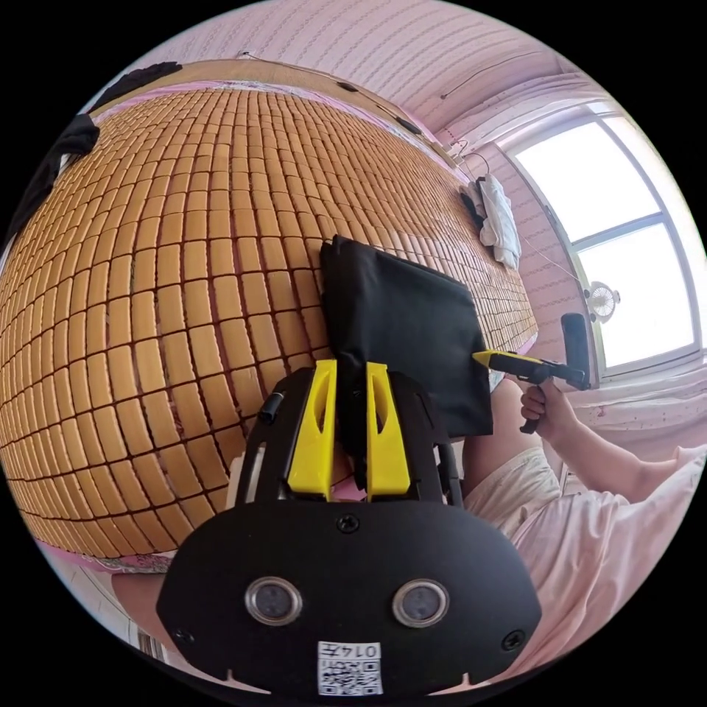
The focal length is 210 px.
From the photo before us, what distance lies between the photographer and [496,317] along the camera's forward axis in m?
0.520

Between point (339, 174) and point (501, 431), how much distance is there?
639 mm

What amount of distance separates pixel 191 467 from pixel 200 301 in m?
0.141

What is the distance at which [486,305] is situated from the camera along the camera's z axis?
480 mm

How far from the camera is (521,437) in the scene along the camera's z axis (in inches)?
14.16

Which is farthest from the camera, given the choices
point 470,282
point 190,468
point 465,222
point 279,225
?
point 465,222

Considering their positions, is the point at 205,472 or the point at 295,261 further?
the point at 295,261

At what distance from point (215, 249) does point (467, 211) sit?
2.970 feet

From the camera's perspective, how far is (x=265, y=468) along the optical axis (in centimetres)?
6.3

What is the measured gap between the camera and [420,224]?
0.383 metres

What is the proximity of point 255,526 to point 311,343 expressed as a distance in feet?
0.563

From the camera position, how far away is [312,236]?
0.222m

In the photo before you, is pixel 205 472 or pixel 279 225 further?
pixel 279 225

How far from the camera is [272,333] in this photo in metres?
0.181

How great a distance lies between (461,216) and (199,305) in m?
0.812

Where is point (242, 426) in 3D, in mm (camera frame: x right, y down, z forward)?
(-94, 55, 153)

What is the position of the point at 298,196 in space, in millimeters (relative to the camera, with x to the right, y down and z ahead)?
(-78, -226, 226)

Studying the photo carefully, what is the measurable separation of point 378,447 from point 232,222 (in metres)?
0.250

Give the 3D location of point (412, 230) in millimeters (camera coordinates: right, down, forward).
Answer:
(112, -258, 355)

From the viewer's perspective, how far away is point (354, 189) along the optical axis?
0.984ft

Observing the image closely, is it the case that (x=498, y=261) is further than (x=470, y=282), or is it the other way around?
(x=498, y=261)

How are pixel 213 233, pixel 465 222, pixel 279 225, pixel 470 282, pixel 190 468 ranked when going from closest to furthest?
pixel 190 468 < pixel 213 233 < pixel 279 225 < pixel 470 282 < pixel 465 222

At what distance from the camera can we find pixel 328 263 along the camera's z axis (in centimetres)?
20.6
